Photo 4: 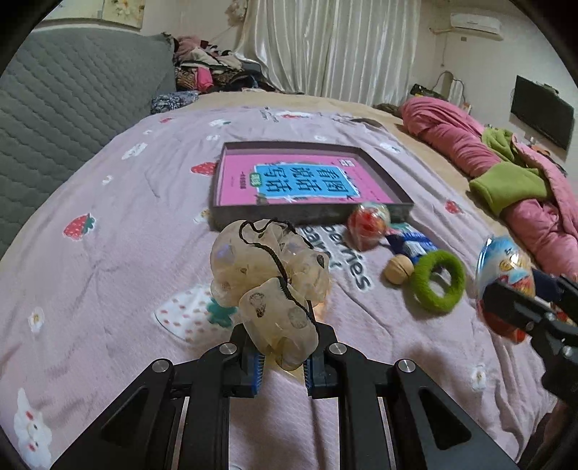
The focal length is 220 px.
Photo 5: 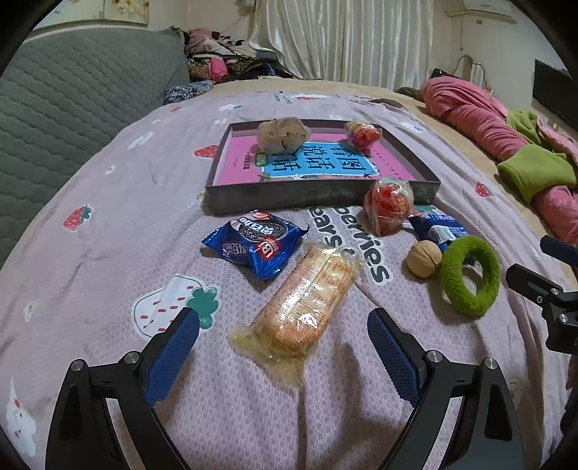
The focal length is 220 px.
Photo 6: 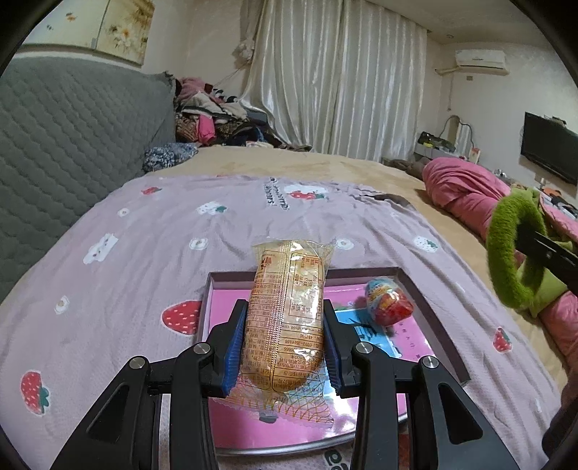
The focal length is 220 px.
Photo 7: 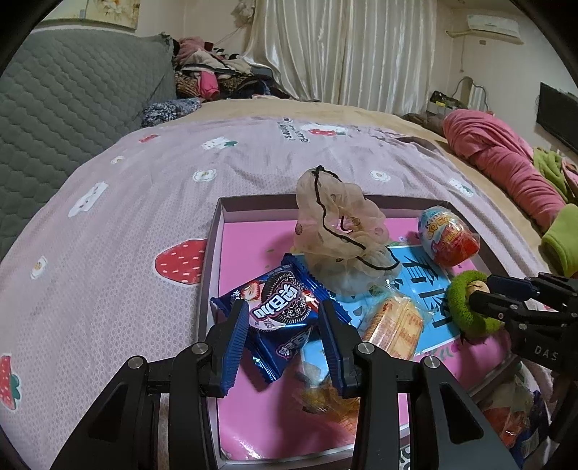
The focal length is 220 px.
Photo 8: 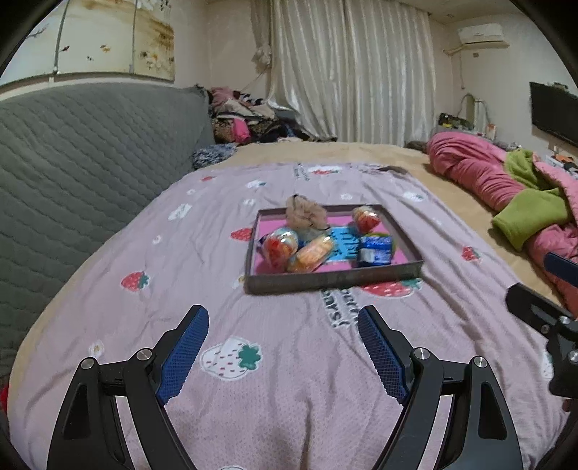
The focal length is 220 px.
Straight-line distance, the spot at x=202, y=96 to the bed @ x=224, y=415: 194.7 cm.
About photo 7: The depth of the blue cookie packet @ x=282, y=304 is 13.8 cm.
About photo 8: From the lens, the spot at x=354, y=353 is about 23.9 cm away.
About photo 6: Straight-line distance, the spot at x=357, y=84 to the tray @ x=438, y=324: 269.0 cm.
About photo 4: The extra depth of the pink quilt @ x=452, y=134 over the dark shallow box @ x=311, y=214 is 33.4 cm.
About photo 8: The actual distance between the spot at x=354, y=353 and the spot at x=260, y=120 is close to 200.4 cm.
